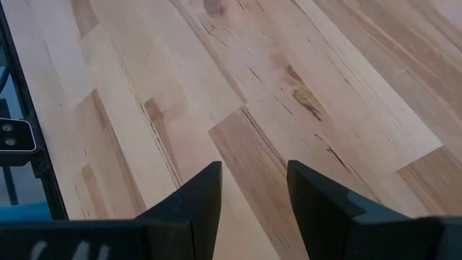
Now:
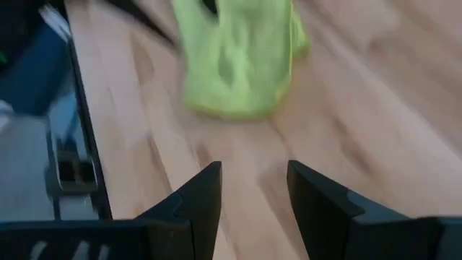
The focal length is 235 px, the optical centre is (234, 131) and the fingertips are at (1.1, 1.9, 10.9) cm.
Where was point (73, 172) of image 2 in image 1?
[5, 135]
